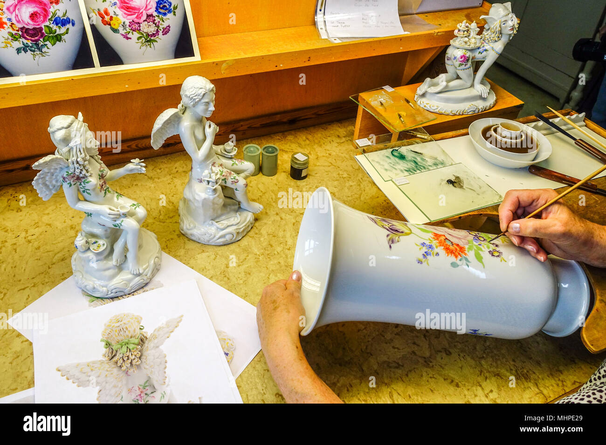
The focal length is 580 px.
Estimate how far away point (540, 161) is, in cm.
87.7
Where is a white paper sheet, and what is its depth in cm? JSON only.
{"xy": [168, 275], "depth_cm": 83.4}
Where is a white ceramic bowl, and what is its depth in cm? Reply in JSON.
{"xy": [500, 153], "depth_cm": 87.8}
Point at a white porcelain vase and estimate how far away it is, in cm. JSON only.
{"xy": [429, 277], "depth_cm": 63.7}
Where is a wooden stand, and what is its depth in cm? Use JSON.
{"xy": [442, 120], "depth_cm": 100.8}
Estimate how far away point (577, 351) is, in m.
0.777
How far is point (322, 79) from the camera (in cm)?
114.4
